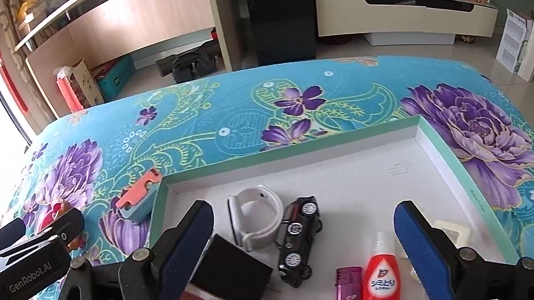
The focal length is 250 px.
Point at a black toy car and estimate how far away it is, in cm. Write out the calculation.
Pixel: (302, 223)
Edges: (276, 235), (312, 243)
Size in pixels = sqrt((312 - 276)**2 + (243 - 235)**2) = 37 px
True size ~ 2.8 cm
Distance = focal length * true size / size in pixels = 250 * 2.8 / 37 = 18.9 cm
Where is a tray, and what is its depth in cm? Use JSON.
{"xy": [359, 172], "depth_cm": 24.3}
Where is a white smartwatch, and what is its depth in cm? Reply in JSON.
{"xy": [259, 239], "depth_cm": 17.7}
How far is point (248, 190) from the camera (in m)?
0.221
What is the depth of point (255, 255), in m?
0.192
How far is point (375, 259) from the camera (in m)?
0.162
